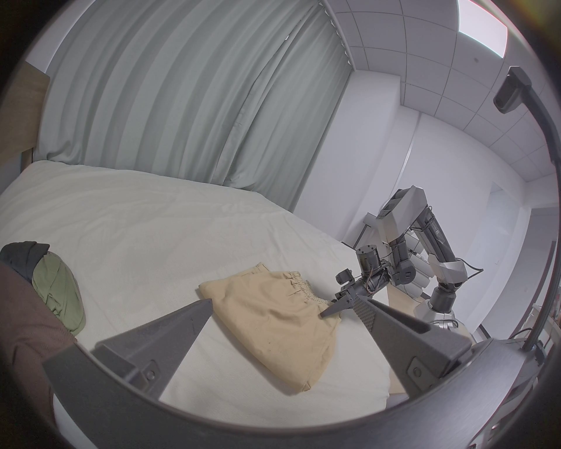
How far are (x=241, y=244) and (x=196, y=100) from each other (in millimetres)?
1060

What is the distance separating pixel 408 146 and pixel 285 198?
7.709 feet

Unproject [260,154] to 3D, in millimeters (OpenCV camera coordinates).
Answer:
(-199, -704, 1439)

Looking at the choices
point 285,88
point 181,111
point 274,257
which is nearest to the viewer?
point 274,257

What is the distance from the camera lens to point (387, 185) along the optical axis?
2.18 m

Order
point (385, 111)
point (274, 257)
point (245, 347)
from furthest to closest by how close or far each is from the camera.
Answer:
1. point (385, 111)
2. point (274, 257)
3. point (245, 347)

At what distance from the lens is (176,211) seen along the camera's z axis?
51.6cm

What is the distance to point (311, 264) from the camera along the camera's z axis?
22.95 inches

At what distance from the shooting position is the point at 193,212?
0.58m

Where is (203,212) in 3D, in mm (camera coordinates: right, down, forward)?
(-337, -55, 626)

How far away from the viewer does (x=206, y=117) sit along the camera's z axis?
35.71 inches

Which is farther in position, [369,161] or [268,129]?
[369,161]

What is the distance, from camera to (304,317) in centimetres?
27.8

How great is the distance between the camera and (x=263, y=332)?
217 millimetres

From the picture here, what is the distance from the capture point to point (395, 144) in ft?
6.72

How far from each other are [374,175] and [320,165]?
1.00 metres

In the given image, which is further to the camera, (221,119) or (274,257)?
(221,119)

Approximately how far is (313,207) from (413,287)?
1.98 metres

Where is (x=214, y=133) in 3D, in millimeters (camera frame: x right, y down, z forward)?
(-522, -733, 1044)

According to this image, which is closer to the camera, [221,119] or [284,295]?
[284,295]

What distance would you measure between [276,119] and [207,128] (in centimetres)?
70.1

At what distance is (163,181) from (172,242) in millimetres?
666

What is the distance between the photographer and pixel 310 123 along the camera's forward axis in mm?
1670
